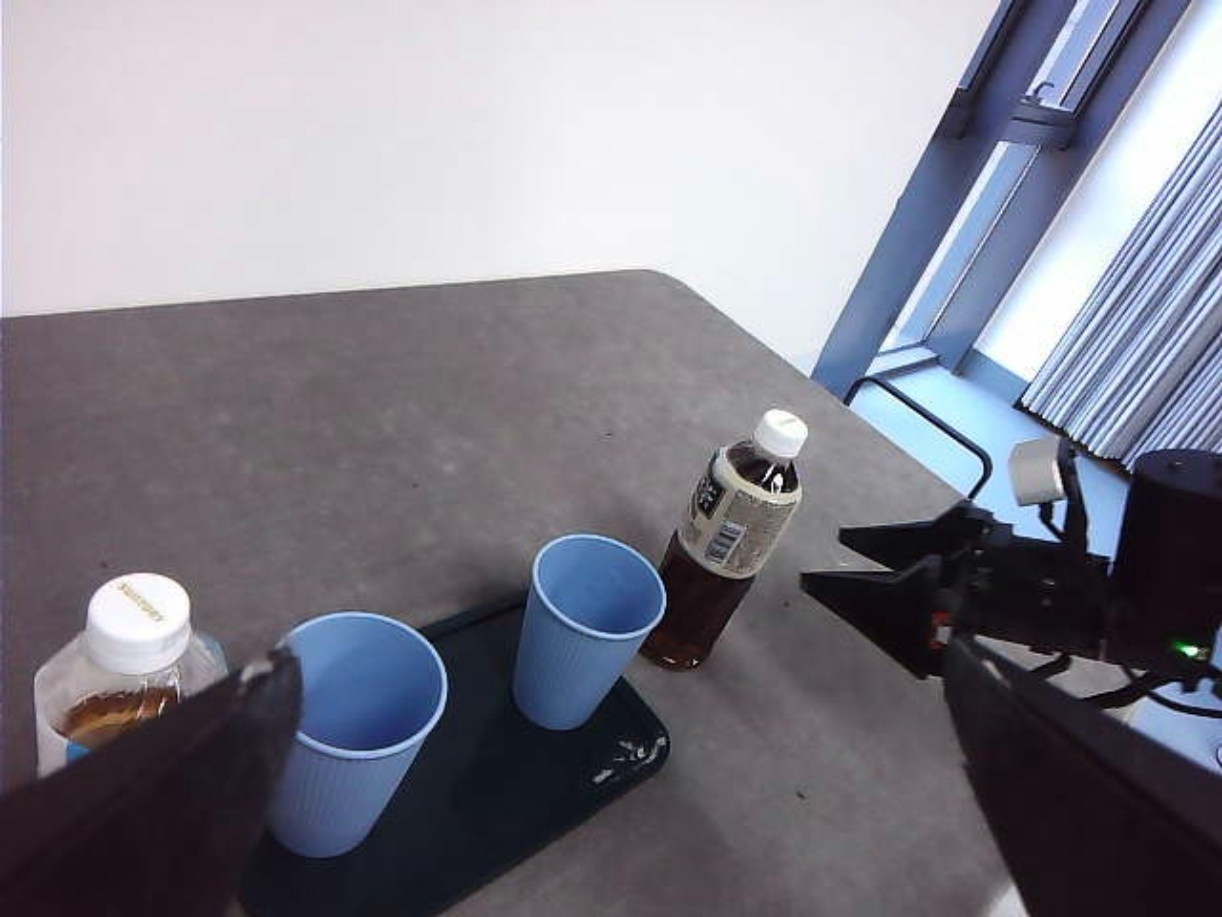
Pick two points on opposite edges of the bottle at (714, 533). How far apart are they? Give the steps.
Physical span ≈ 6.0 cm
Opposite edges: (687, 519), (764, 560)
Apparent span = √((764 − 687)² + (560 − 519)²) = 87 px
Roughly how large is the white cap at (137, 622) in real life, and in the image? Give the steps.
Physical span ≈ 3.3 cm
Opposite edges: (137, 574), (137, 673)
Apparent span = 673 − 574 = 99 px
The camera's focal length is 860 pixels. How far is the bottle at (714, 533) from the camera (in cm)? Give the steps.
Depth = focal length × physical span / apparent span = 860 × 6.0 / 87 = 59.3 cm
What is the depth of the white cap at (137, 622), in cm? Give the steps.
Depth = focal length × physical span / apparent span = 860 × 3.3 / 99 = 28.7 cm
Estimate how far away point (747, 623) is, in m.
0.718
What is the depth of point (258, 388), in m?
0.739
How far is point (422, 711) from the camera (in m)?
0.432
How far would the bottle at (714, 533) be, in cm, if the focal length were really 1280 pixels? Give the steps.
Depth = focal length × physical span / apparent span = 1280 × 6.0 / 87 = 88.3 cm
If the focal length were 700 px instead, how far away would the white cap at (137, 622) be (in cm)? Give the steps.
Depth = focal length × physical span / apparent span = 700 × 3.3 / 99 = 23.3 cm
